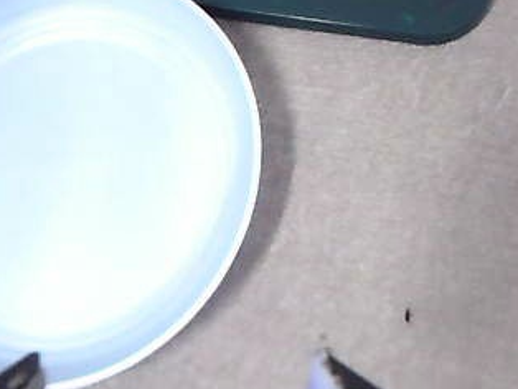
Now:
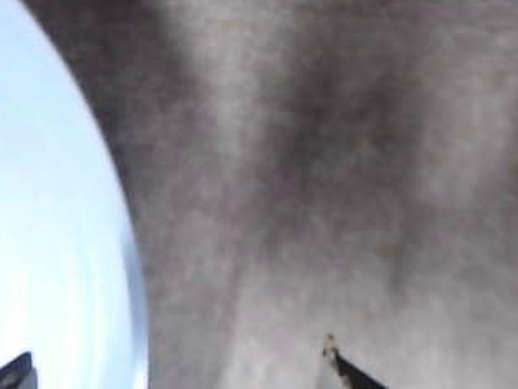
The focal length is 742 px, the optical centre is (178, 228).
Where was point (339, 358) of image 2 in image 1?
on the gripper
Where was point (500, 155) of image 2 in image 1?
[415, 106]
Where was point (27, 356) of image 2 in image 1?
on the gripper
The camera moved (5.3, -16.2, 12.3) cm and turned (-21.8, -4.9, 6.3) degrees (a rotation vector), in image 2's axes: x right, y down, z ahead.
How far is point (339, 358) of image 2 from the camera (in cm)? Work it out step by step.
Same point in image 1: it moves with the camera, so can't triangulate
Depth by eye ≈ 12.8 cm
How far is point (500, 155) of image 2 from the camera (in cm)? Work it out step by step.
Same point in image 1: (415, 106)
Lens distortion: small
With the camera's turn undone = (415, 106) rotated by (21.8, 4.9, -6.3) degrees = (498, -268)
Disparity in y = -268 - 155 = -423 px
Pixels from centre = -268 - 228 = -496 px
Depth = (focal length × move down - pixels from centre × move ahead) / disparity = (742 × (-16.2) - (-496) × 12.3) / (-423) = (-12020.4 - (-6100.8)) / (-423) = -5919.6 / (-423) = 14.0 cm
